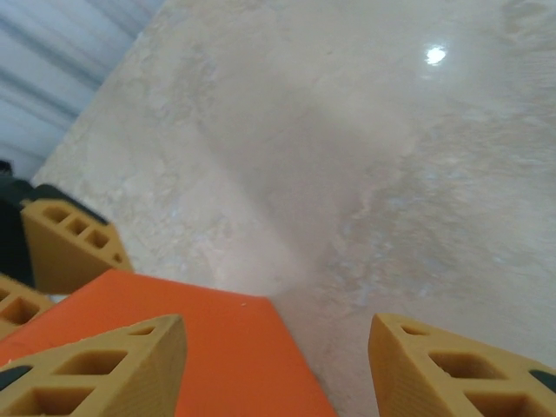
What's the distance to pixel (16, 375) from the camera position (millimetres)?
62mm

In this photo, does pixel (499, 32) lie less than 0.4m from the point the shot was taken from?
yes

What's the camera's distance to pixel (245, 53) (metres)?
0.394m

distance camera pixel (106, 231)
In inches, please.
7.2in

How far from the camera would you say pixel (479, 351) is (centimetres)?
7.0cm

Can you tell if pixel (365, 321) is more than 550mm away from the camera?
no

